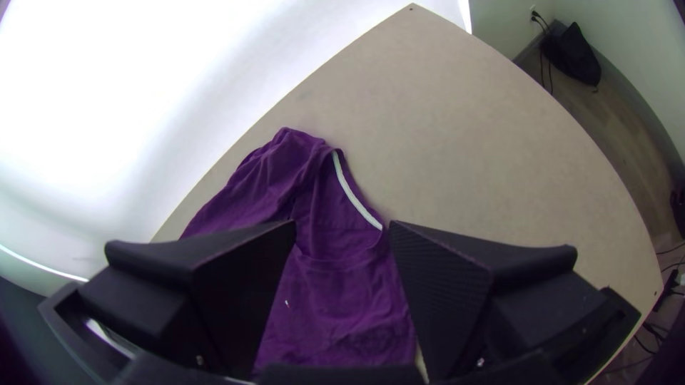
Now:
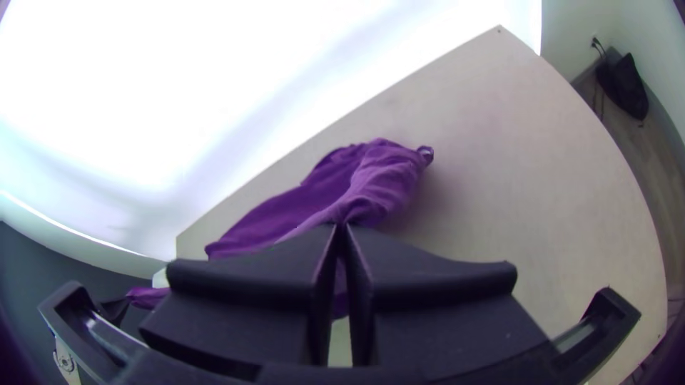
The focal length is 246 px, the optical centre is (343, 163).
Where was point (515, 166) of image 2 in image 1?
[433, 136]
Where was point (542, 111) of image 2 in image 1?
[461, 77]
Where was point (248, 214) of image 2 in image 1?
[186, 226]
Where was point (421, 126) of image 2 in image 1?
[333, 113]
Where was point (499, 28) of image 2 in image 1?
[411, 6]
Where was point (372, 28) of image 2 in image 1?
[282, 27]
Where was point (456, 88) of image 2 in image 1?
[367, 71]
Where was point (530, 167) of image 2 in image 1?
[451, 135]
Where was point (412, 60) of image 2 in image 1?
[329, 53]
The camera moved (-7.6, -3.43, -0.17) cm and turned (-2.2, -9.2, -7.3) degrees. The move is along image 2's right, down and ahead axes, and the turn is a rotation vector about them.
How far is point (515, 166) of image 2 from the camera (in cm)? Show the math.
Same point in image 1: (433, 136)
Lens distortion: too large to triangulate
Depth by eye ≈ 29.9 cm
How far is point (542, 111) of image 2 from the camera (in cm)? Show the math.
Same point in image 1: (461, 77)
Lens distortion: too large to triangulate
Depth by eye ≈ 29.5 cm
